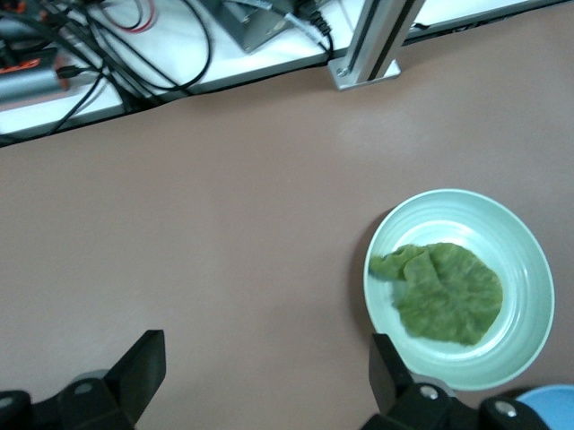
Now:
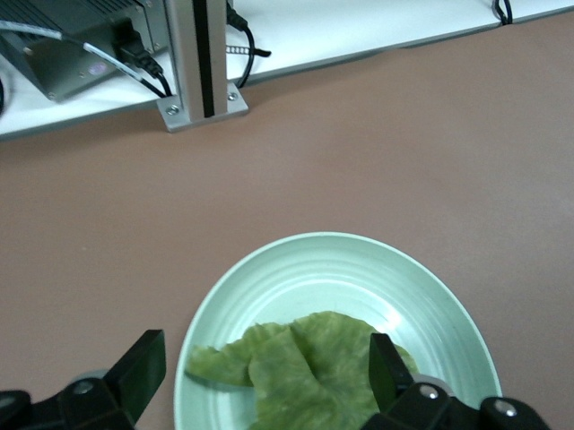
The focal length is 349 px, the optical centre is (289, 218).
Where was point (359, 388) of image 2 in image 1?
[462, 290]
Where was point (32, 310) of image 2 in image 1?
[265, 218]
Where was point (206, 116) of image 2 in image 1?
[369, 79]
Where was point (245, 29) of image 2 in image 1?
out of view
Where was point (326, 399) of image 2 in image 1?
[445, 293]
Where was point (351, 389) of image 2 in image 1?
[458, 290]
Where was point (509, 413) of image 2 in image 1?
on the gripper
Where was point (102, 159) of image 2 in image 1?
[292, 111]
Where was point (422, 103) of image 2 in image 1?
[546, 73]
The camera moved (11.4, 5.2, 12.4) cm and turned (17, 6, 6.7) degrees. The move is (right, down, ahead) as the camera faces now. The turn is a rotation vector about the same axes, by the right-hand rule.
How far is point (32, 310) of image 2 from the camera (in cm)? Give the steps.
In image 1: (265, 218)
Lens distortion: small
Without the rotation = (265, 218) rotated by (-17, -6, -6.7) degrees = (232, 331)
Parallax in x = 232 - 32 = 200 px
Pixels from centre = 232 - 289 = -57 px
Depth = (focal length · move right - pixels from centre · move ahead) / parallax = (349 · 11.4 - (-57) · 12.4) / 200 = (3978.6 - (-706.8)) / 200 = 4685.4 / 200 = 23.4 cm
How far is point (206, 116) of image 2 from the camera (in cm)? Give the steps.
In image 1: (369, 79)
Lens distortion: small
Without the rotation = (369, 79) rotated by (-17, -6, -6.7) degrees = (317, 185)
Parallax in x = 317 - 206 = 111 px
Pixels from centre = 317 - 289 = 28 px
Depth = (focal length · move right - pixels from centre · move ahead) / parallax = (349 · 11.4 - 28 · 12.4) / 111 = (3978.6 - 347.2) / 111 = 3631.4 / 111 = 32.7 cm
